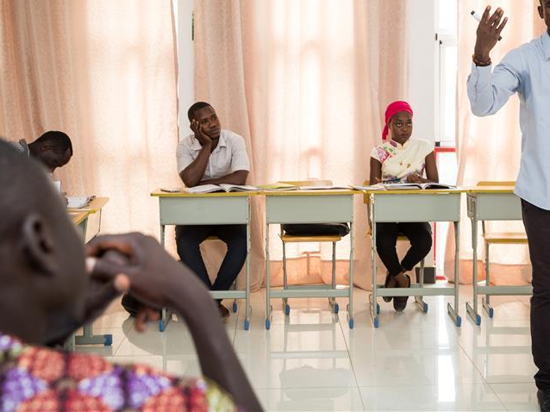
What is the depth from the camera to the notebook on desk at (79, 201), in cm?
369.5
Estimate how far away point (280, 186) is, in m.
4.242
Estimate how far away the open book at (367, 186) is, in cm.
433.6
